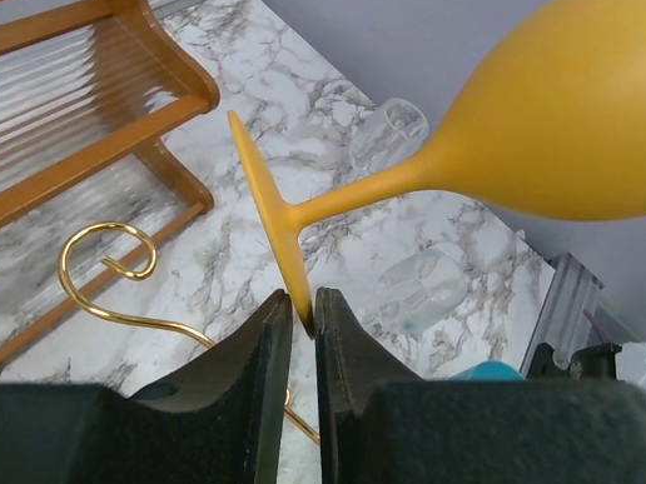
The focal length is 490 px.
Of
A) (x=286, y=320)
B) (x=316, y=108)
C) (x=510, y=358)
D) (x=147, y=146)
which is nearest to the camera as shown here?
(x=286, y=320)

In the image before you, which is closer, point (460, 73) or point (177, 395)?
point (177, 395)

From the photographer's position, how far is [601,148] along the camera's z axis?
0.13 m

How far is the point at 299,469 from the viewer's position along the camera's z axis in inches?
19.13

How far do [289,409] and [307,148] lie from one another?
361 mm

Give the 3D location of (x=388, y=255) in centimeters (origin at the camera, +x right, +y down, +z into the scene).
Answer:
(8.9, 1.9, 66.7)

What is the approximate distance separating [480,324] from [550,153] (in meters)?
0.58

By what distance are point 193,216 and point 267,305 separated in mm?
436

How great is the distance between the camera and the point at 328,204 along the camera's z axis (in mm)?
152

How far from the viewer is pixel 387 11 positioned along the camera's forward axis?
754 mm

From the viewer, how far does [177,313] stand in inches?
19.88

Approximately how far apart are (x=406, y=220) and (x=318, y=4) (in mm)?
397

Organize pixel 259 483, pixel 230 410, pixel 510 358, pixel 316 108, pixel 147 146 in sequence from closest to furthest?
pixel 230 410
pixel 259 483
pixel 147 146
pixel 510 358
pixel 316 108

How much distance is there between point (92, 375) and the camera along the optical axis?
1.460 ft

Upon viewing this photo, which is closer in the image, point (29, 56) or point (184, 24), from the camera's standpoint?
point (29, 56)

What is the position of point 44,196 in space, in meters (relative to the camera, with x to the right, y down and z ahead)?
(-0.195, -0.032, 0.343)

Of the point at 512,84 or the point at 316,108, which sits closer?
the point at 512,84

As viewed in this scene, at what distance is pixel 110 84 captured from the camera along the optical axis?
48.8 centimetres

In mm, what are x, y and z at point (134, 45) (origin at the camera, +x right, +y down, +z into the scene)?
(-175, -182, 452)

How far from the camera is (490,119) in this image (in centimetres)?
14.5

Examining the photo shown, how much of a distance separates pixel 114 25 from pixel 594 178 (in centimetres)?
45.2

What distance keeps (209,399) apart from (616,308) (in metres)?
0.94

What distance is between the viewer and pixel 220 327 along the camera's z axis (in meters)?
0.52
